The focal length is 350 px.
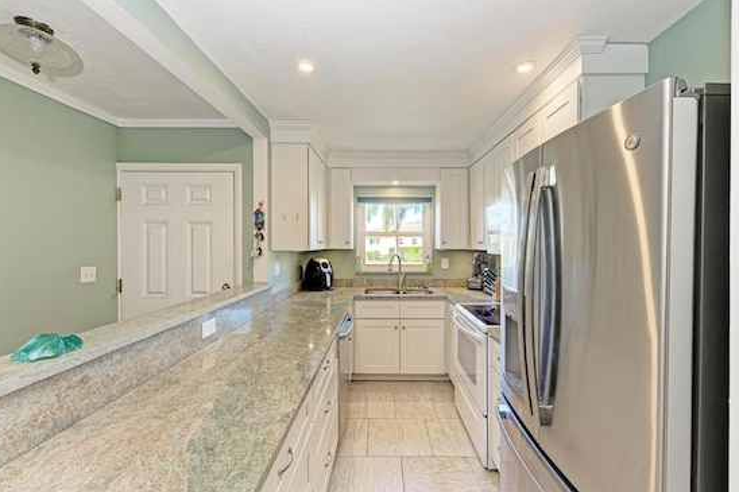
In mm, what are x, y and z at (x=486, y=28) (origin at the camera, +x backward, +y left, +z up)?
(-1537, -518, 962)

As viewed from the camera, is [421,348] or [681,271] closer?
[681,271]

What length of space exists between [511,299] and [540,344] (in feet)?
1.10

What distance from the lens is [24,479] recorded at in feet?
2.64

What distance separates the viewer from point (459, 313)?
2824 millimetres

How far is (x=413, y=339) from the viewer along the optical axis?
3512mm

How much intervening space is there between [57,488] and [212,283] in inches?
87.5

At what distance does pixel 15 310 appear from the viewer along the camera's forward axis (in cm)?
215

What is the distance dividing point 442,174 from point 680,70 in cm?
239

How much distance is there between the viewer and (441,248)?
3863mm

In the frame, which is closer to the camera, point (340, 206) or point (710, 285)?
point (710, 285)

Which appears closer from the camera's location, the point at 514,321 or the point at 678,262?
the point at 678,262

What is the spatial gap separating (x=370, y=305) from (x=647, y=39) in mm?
2806

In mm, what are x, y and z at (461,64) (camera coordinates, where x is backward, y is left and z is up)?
(-1847, -492, 967)

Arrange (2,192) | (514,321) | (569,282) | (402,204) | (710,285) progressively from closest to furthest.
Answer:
(710,285) → (569,282) → (514,321) → (2,192) → (402,204)

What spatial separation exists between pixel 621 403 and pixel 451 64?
66.6 inches

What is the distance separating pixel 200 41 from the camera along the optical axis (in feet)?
5.51

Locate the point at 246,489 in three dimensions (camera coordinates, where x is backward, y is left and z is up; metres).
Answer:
(-0.76, 0.26, -0.52)

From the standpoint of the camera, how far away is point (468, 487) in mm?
2030

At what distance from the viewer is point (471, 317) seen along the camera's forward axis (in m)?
2.47

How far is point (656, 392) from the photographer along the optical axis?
74 cm

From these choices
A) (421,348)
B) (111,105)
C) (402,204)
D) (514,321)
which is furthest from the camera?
(402,204)

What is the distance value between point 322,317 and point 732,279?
2.12 meters
